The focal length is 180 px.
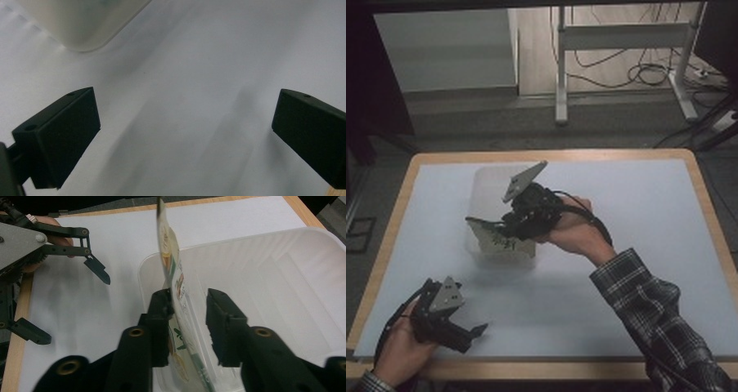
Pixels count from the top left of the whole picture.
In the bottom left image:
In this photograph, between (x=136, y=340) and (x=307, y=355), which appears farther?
(x=307, y=355)

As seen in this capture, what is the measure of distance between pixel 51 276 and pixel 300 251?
36.3cm

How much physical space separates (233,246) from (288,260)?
0.090 m

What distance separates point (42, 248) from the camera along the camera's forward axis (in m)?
0.185

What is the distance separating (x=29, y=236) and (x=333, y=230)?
5.971 feet

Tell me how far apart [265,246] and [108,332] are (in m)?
0.233

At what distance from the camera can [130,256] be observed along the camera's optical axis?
298 millimetres

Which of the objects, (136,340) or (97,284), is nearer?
(136,340)

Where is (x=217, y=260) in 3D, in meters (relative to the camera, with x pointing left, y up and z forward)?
(-0.055, 0.041, 0.218)

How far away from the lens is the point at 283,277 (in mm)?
236

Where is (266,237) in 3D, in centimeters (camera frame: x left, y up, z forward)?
(-11.0, 6.7, 20.8)

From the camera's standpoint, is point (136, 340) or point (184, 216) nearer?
point (136, 340)

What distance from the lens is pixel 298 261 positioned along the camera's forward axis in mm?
237

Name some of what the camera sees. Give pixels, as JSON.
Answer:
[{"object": "clear plastic tub", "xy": [286, 289]}, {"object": "upright flat packet", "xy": [174, 277]}]

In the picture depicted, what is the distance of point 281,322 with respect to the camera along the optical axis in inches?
9.00

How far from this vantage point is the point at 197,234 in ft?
1.073

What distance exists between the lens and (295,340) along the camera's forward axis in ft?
0.734

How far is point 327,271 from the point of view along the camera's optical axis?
21.9cm
